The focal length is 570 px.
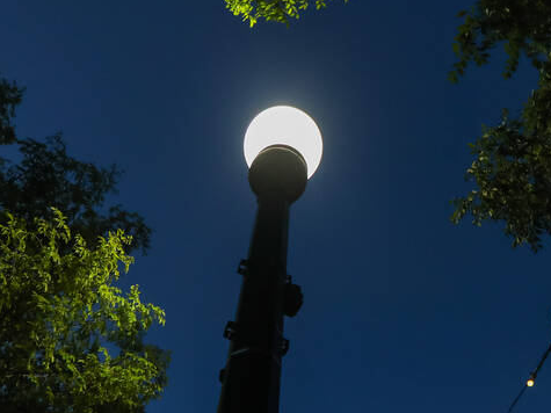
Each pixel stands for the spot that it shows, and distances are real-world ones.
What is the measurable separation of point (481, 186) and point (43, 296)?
566 cm

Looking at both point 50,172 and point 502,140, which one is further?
point 50,172

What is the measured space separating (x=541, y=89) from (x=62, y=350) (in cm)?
663

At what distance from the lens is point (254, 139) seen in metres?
4.03

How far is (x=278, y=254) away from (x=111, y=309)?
561 centimetres

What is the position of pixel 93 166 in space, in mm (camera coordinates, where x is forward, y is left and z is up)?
(10853, 3015, 581)

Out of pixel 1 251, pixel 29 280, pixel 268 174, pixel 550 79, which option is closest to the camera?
pixel 268 174

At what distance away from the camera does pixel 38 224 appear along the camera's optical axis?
873cm

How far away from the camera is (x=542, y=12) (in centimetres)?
579

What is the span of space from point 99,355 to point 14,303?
118 centimetres

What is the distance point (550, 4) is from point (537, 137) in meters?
1.62

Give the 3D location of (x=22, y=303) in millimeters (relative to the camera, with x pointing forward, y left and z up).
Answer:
(7423, 2963, -1240)

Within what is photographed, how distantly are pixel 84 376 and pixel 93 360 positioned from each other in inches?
9.1

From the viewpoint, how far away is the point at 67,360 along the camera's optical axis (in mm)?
7419

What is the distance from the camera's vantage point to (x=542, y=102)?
21.2 ft

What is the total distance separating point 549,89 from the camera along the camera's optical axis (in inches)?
250

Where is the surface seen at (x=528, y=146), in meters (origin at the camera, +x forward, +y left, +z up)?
(6.87, -3.19, 0.75)

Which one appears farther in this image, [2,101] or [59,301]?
[2,101]

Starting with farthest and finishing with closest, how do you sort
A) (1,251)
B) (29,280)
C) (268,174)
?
1. (1,251)
2. (29,280)
3. (268,174)

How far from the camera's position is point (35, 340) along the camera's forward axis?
734 cm

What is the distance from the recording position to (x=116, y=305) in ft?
26.6

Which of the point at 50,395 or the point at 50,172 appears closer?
the point at 50,395

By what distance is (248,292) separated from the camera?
2769 mm
